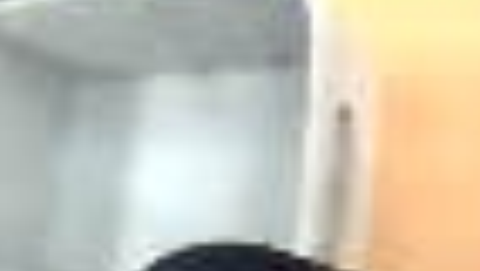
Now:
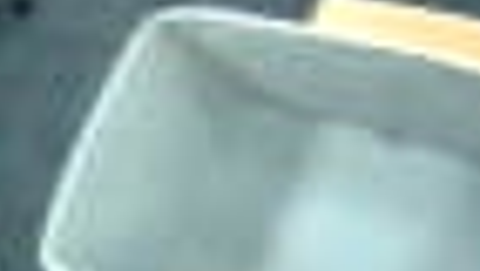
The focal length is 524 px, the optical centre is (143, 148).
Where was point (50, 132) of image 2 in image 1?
out of view
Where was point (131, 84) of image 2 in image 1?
out of view
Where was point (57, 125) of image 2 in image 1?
out of view
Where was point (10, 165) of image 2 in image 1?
out of view
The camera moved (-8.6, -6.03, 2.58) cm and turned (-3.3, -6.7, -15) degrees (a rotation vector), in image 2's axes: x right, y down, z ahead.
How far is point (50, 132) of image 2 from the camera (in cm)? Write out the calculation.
In image 1: out of view, so can't triangulate
Estimated depth ≈ 175.0 cm
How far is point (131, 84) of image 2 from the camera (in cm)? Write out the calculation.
In image 1: out of view, so can't triangulate
Estimated depth ≈ 43.2 cm
